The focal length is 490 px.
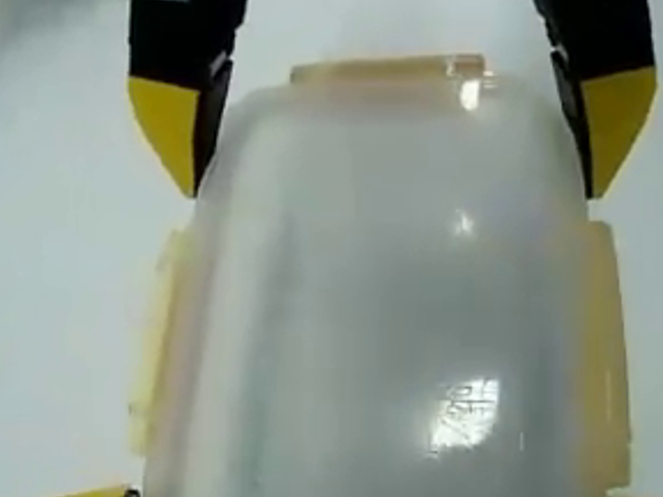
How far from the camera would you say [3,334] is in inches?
9.02

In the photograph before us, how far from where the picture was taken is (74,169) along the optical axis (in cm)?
27.1

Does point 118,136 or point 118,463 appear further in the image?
point 118,136

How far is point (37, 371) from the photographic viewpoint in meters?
0.212

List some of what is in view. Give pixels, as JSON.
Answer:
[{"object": "clear plastic container", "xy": [383, 396]}, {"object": "side latches", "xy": [606, 350]}]

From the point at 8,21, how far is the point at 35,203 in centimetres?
38.0

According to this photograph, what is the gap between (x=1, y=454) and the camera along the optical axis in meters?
0.196

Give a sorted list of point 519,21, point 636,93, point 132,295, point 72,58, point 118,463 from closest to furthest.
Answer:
point 636,93
point 118,463
point 132,295
point 519,21
point 72,58

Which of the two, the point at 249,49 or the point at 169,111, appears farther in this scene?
the point at 249,49

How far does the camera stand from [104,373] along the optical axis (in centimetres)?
20.1

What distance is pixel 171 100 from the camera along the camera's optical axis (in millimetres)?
114

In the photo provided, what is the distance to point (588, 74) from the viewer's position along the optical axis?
94 mm

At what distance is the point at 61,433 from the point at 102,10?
0.357m

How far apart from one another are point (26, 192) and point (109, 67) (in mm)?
107

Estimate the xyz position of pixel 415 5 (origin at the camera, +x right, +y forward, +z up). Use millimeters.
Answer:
(47, 264, 146)

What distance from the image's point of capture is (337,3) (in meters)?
0.281

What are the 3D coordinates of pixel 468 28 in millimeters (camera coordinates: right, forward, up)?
(74, 245, 124)

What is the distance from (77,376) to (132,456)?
0.052 m
